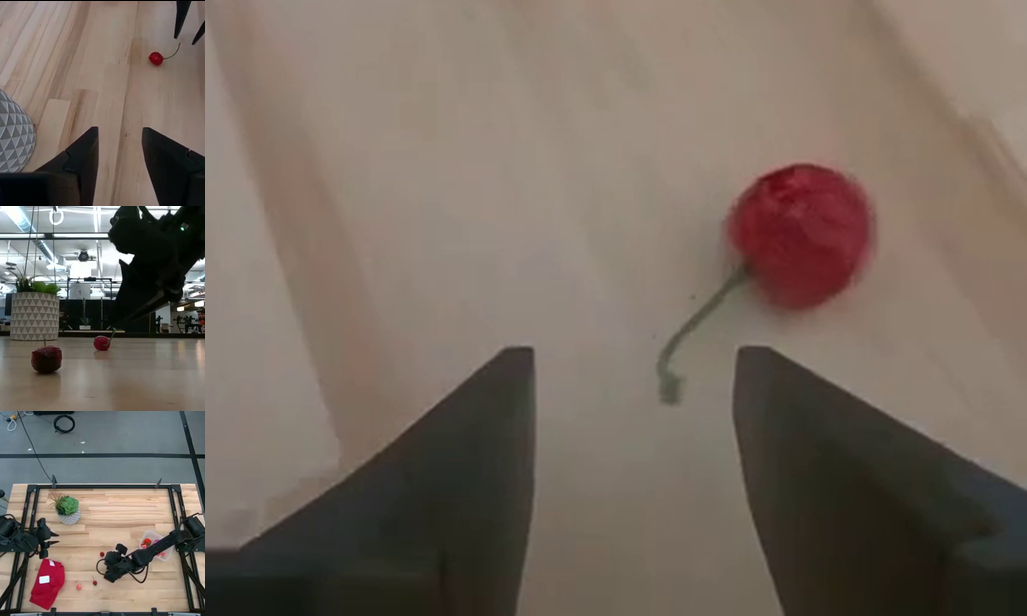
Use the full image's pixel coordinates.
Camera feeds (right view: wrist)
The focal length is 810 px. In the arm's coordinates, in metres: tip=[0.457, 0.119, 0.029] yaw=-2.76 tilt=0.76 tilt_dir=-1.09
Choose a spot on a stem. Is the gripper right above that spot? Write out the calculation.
Stem: pixel (709, 311)
Where the gripper would land: (647, 421)
Error right in the image ≈ 0.013 m
Error up in the image ≈ 0.021 m
Image right, in the arm's axes = (cos(yaw), sin(yaw)) = (cos(-2.76), sin(-2.76)) = (-0.928, -0.372)
Image up, in the arm's axes = (-sin(yaw), cos(yaw)) = (0.372, -0.928)
Move = error right * image right + error up * image up = 0.013 * (-0.928, -0.372) + 0.021 * (0.372, -0.928) = (-0.004, -0.024) m
New position = tip + move = (0.457, 0.119) + (-0.004, -0.024) = (0.453, 0.095) m
Distance to move = sqrt((-0.004)^2 + (-0.024)^2) = 0.024 m
Lined up (within 0.02 m)? 0.024 >= 0.02, so no
